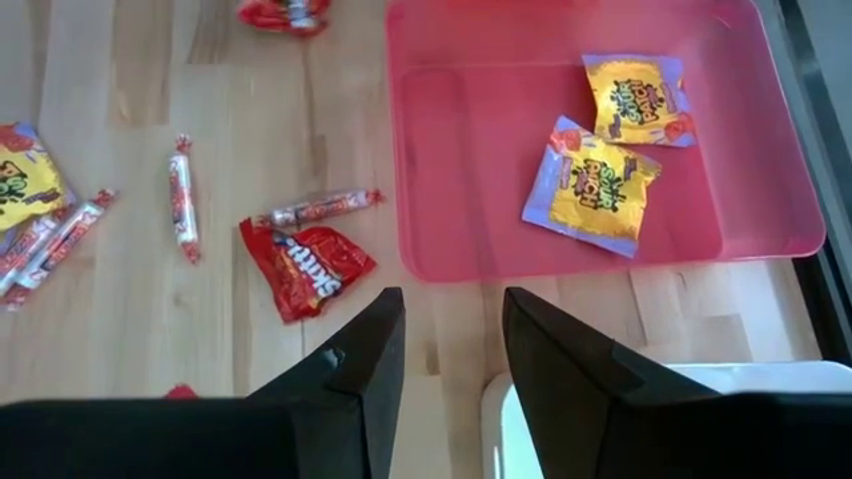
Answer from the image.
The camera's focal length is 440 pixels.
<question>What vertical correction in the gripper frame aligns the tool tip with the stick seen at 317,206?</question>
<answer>For the arm to point straight at the stick seen at 317,206, its up/down shift in the gripper's own frame is 3 cm down.</answer>
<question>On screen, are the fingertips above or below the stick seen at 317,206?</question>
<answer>The fingertips appear below the stick seen at 317,206 in the frame.</answer>
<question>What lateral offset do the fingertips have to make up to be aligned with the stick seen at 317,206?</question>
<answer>Roughly 8 cm left for the stick seen at 317,206.</answer>
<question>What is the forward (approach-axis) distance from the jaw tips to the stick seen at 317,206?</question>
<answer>About 19 cm, forward only.</answer>
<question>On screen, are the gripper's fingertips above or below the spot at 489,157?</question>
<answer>The gripper's fingertips appear below the spot at 489,157 in the camera image.</answer>
